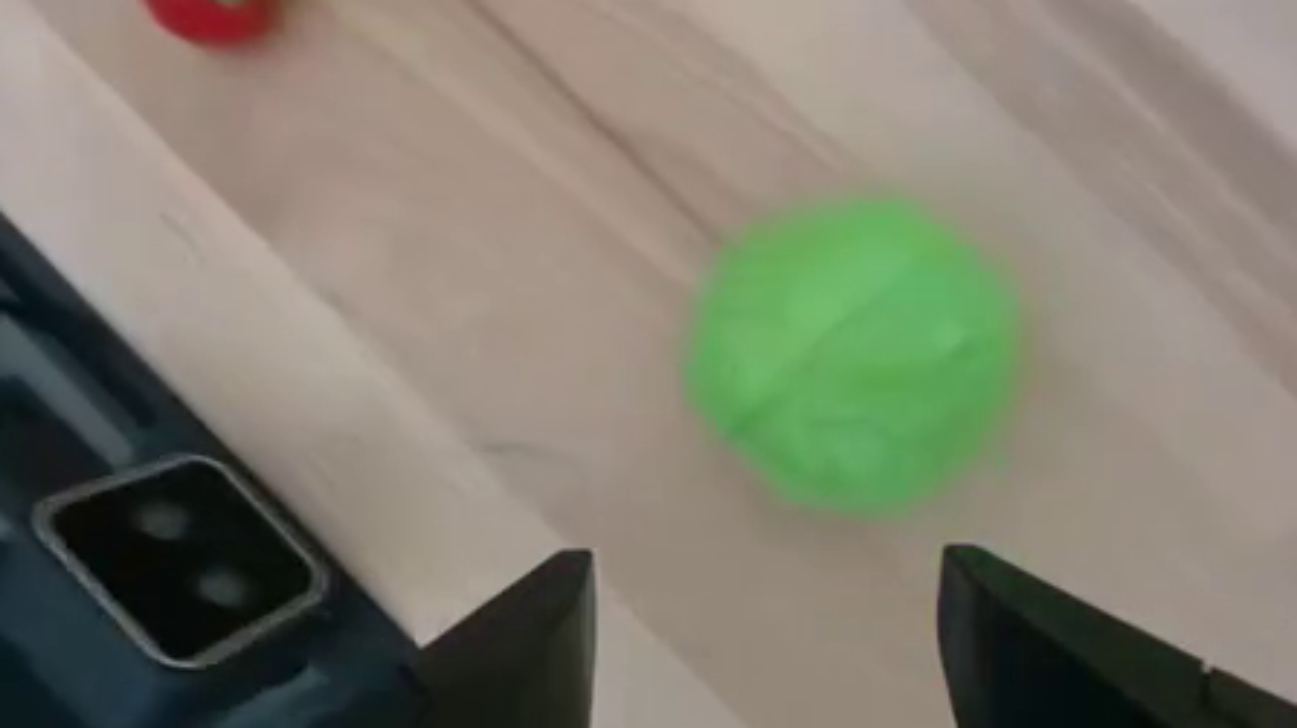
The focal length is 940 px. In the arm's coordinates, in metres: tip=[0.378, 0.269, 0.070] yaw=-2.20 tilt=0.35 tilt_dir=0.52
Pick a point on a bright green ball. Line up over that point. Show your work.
Bright green ball: at (854, 352)
Going straight down, the gripper lands at: (816, 504)
Gap right in the image ~ 0.005 m
Gap up in the image ~ 0.024 m
Image right, in the arm's axes = (cos(yaw), sin(yaw)) = (cos(-2.20), sin(-2.20)) = (-0.589, -0.808)
Image up, in the arm's axes = (-sin(yaw), cos(yaw)) = (0.808, -0.589)
Move = gap right * image right + gap up * image up = 0.005 * (-0.589, -0.808) + 0.024 * (0.808, -0.589) = (0.016, -0.018) m
Target = tip + move = (0.378, 0.269) + (0.016, -0.018) = (0.394, 0.251) m
Distance to move = sqrt(0.016**2 + (-0.018)**2) = 0.024 m
Lined up before moving (within 0.02 m)? 0.024 >= 0.02, so no
